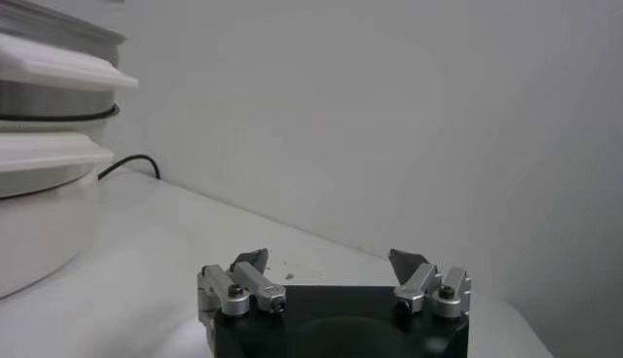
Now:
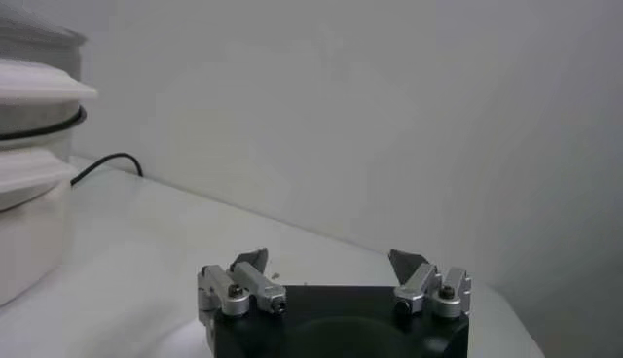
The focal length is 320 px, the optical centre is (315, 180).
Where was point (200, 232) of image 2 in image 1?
[214, 232]
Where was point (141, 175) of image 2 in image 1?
[158, 177]
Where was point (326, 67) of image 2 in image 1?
[343, 77]
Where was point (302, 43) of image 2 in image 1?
[320, 53]
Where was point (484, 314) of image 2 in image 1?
[497, 325]
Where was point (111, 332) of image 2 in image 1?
[130, 317]
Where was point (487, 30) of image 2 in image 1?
[500, 44]
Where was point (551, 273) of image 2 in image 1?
[566, 287]
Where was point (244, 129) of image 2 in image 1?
[261, 135]
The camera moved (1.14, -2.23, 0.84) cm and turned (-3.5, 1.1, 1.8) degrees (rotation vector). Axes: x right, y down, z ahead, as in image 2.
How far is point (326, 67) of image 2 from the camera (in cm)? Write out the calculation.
In image 1: (343, 77)
Lens distortion: small
Corrected for the turn = (343, 77) rotated by (3.5, -1.1, -1.8) degrees = (334, 54)
Shift in y = 54 − 67 = -13 px
Pixels from centre = 54 − 180 = -126 px
Depth = (focal length × move down − pixels from centre × move ahead) ÷ shift = (320 × (-2.23) − (-126) × 0.84) ÷ (-13) = (-713.6 − (-105.84)) ÷ (-13) = -607.76 ÷ (-13) = 46.8 cm
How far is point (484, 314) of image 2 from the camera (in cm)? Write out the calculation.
In image 1: (497, 325)
Lens distortion: small
Corrected for the turn = (497, 325) rotated by (3.5, -1.1, -1.8) degrees = (489, 295)
Shift in y = 295 − 314 = -19 px
Pixels from centre = 295 − 180 = 115 px
Depth = (focal length × move down − pixels from centre × move ahead) ÷ shift = (320 × (-2.23) − 115 × 0.84) ÷ (-19) = (-713.6 − 96.6) ÷ (-19) = -810.2 ÷ (-19) = 42.6 cm
